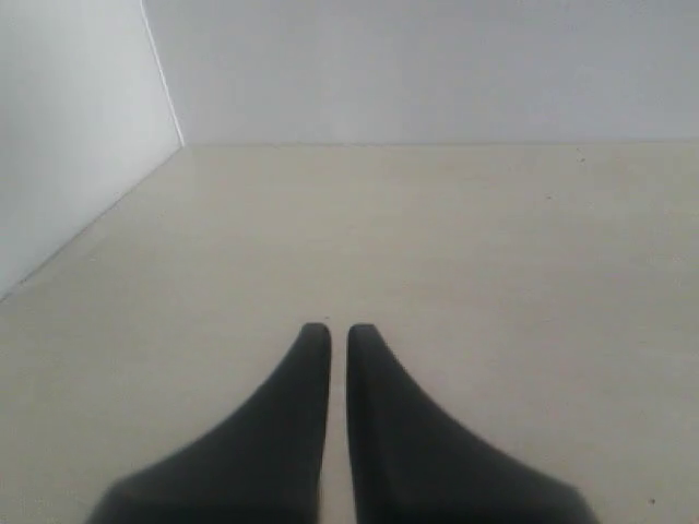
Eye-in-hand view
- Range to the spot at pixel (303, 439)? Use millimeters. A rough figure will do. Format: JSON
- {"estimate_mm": 69}
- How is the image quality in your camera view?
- The image is somewhat soft and hazy, with muted colours and dull, even lighting.
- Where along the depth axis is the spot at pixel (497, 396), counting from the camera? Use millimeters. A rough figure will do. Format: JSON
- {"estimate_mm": 333}
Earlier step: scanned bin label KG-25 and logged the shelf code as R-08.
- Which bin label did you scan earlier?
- KG-25
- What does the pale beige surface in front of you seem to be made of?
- Possibly wood or plywood
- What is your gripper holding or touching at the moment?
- My gripper isn't holding anything, and it doesn't appear to be touching anything.
